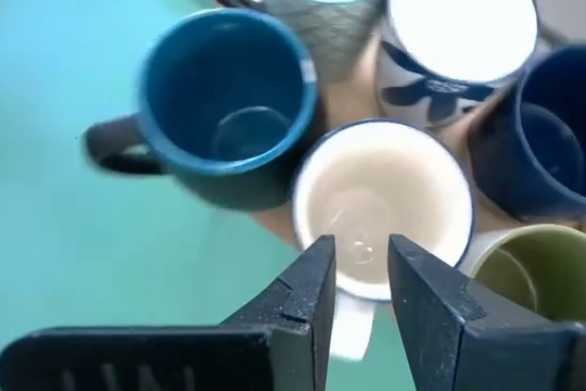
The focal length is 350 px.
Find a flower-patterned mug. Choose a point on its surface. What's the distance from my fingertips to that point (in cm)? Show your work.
Where the fingertips would meet: pixel (372, 256), depth: about 10.9 cm
Flower-patterned mug: pixel (449, 59), depth: about 18.3 cm
Ahead = object depth - fingertip depth = 18.3 - 10.9 = 7.4 cm
Right of the fingertips: about 4.8 cm
Down from the fingertips: about -9.0 cm
Straight-line distance = sqrt(ahead^2 + right^2 + down^2) = sqrt(7.4^2 + 4.8^2 + (-9.0)^2) = 12.6 cm
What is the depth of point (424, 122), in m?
0.226
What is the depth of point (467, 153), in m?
0.275
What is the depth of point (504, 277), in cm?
26.8
